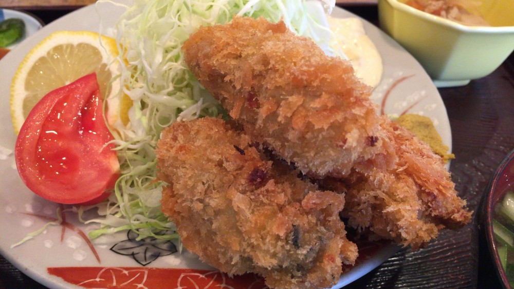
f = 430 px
Q: What's the distance from my viewpoint to the lemon slice located at (65, 71), in millimeters?
A: Approximately 211 mm
Q: Give the depth of the white sauce relative to the camera. Use millimeters.
A: Approximately 238 mm
Q: Depth estimate for the spot at (24, 25), please. Use millimeters.
A: Approximately 274 mm
Q: which is nearer, the tomato wedge or the spot at (385, 184)
A: The spot at (385, 184)
